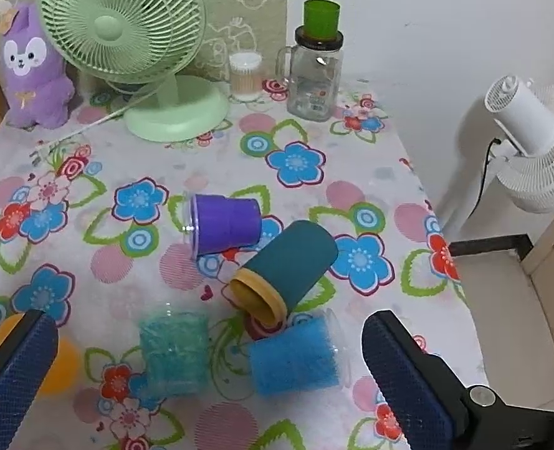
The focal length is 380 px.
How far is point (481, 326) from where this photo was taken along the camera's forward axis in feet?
3.914

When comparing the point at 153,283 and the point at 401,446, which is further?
the point at 153,283

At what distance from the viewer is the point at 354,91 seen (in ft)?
2.209

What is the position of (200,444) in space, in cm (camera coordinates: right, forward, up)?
(-6.2, 30.9, -20.4)

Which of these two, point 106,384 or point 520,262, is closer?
point 106,384

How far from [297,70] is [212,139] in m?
0.168

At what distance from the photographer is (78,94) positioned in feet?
2.094

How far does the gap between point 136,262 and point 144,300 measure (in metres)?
0.052

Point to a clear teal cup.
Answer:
(175, 351)

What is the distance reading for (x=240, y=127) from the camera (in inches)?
23.15

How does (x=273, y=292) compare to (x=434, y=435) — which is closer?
(x=434, y=435)

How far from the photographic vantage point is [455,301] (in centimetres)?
41.9

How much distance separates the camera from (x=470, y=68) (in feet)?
2.345

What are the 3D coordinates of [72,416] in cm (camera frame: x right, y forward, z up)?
(-19.2, 30.6, -19.4)

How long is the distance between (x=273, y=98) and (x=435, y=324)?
1.475 feet

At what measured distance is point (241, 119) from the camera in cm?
59.8

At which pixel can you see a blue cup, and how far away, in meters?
[293, 363], 0.311 meters

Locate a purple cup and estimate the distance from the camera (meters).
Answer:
[225, 224], 0.400 meters

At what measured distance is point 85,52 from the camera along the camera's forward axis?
1.298 feet

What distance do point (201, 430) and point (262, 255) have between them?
18.2 centimetres
